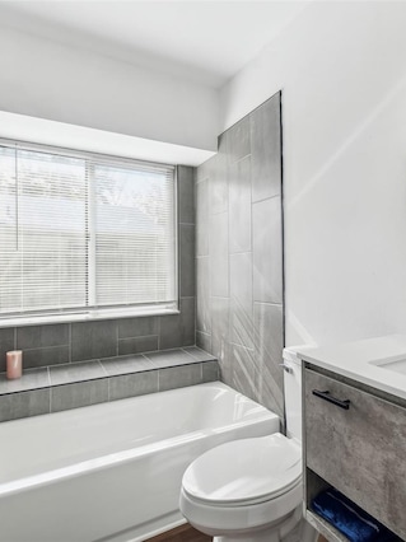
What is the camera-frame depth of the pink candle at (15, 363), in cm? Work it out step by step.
Edge pixels: (14, 350), (14, 380)
True size across the view ≈ 20.1 cm
Apparent size = 380 - 350 = 30 px
Focal length ≈ 370 px
Depth = focal length × true size / apparent size = 370 × 20.1 / 30 = 247.9 cm
